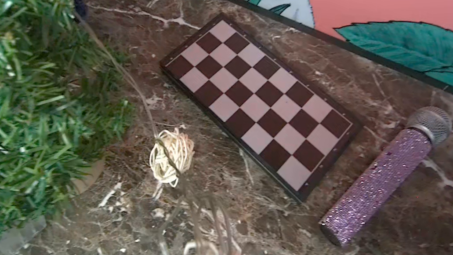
(1) I'm wondering how far the purple glitter microphone at (347, 217) is from the checkerboard at (283, 120). (in inches) Roughly is fine.
Solution: Close to 5 inches.
(2) Which of these two is the bigger thing: the purple glitter microphone at (347, 217), the checkerboard at (283, 120)?
Solution: The checkerboard is the bigger object.
